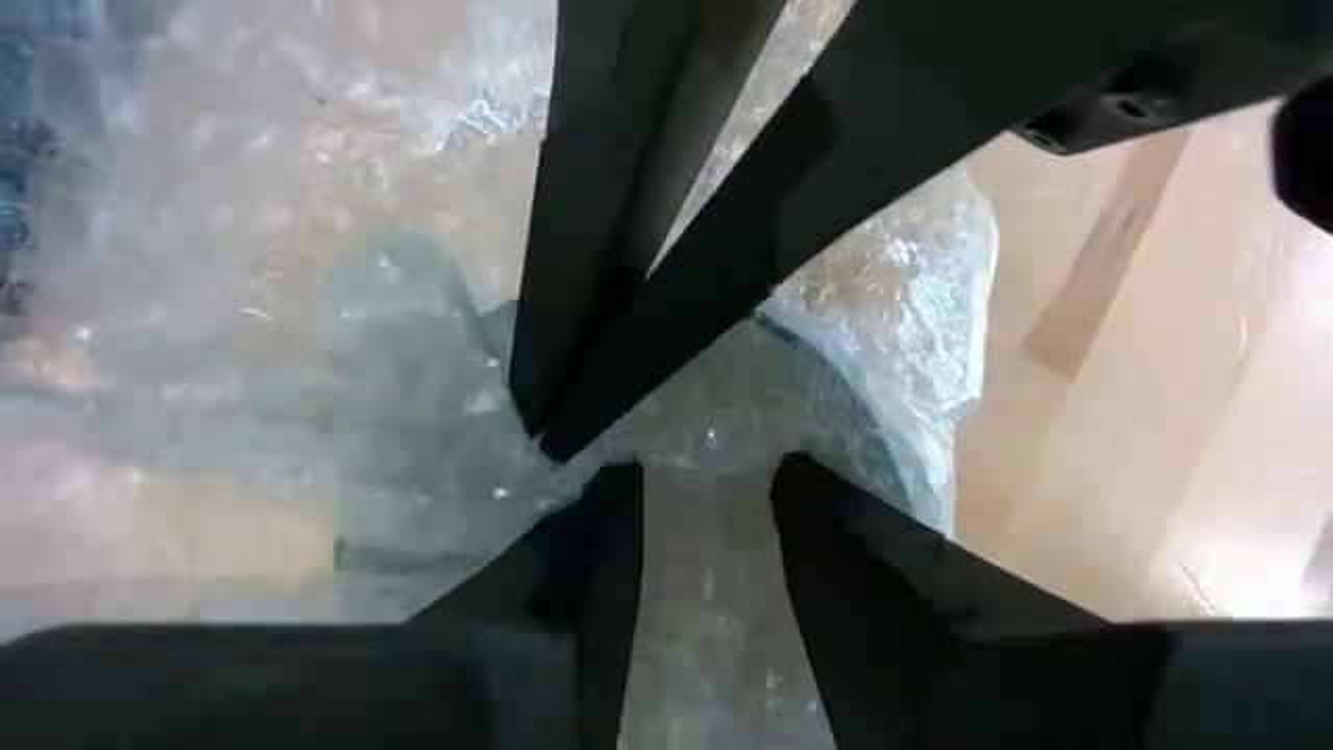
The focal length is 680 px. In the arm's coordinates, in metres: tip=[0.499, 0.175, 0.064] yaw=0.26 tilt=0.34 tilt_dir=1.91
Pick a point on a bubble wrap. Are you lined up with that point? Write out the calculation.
Bubble wrap: pixel (523, 467)
Where the gripper would land: (729, 486)
Error right in the image ≈ -0.033 m
Error up in the image ≈ 0.005 m
Image right, in the arm's axes = (cos(yaw), sin(yaw)) = (cos(0.26), sin(0.26)) = (0.966, 0.257)
Image up, in the arm's axes = (-sin(yaw), cos(yaw)) = (-0.257, 0.966)
Move = error right · image right + error up · image up = -0.033 · (0.966, 0.257) + 0.005 · (-0.257, 0.966) = (-0.033, -0.004) m
New position = tip + move = (0.499, 0.175) + (-0.033, -0.004) = (0.466, 0.171) m
Distance to move = √((-0.033)² + (-0.004)²) = 0.033 m
Lined up (within 0.02 m)? 0.033 ≥ 0.02, so no
